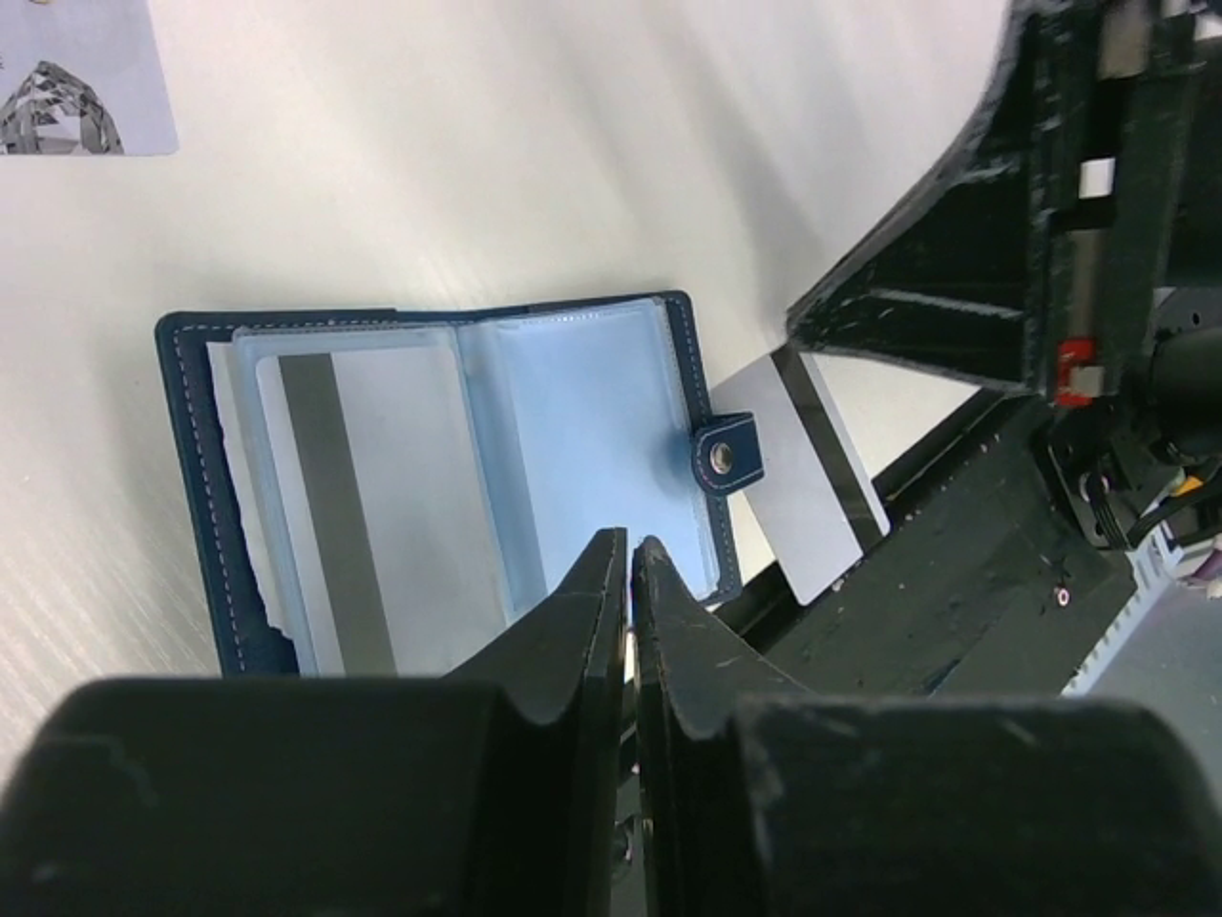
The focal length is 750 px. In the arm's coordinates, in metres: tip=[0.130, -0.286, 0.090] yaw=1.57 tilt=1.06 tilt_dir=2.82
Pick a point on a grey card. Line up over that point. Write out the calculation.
Grey card: at (83, 85)
Going straight down, the gripper lands at: (515, 552)
Offset right in the image ≈ -0.106 m
Offset up in the image ≈ 0.111 m
Image right, in the arm's axes = (cos(yaw), sin(yaw)) = (cos(1.57), sin(1.57)) = (0.001, 1.000)
Image up, in the arm's axes = (-sin(yaw), cos(yaw)) = (-1.000, 0.001)
Move = offset right · image right + offset up · image up = -0.106 · (0.001, 1.000) + 0.111 · (-1.000, 0.001) = (-0.111, -0.106) m
New position = tip + move = (0.130, -0.286) + (-0.111, -0.106) = (0.019, -0.392) m
Length of the move = √((-0.111)² + (-0.106)²) = 0.153 m
Lined up before the move (within 0.02 m)? 0.153 ≥ 0.02, so no
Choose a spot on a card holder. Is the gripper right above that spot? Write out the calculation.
Card holder: at (516, 428)
Going straight down, the gripper lands at: (515, 552)
Offset right in the image ≈ 0.000 m
Offset up in the image ≈ 0.034 m
Image right, in the arm's axes = (cos(yaw), sin(yaw)) = (cos(1.57), sin(1.57)) = (0.001, 1.000)
Image up, in the arm's axes = (-sin(yaw), cos(yaw)) = (-1.000, 0.001)
Move = offset right · image right + offset up · image up = 0.000 · (0.001, 1.000) + 0.034 · (-1.000, 0.001) = (-0.034, 0.000) m
New position = tip + move = (0.130, -0.286) + (-0.034, 0.000) = (0.096, -0.286) m
Length of the move = √((-0.034)² + 0.000²) = 0.034 m
Lined up (within 0.02 m)? 0.034 ≥ 0.02, so no
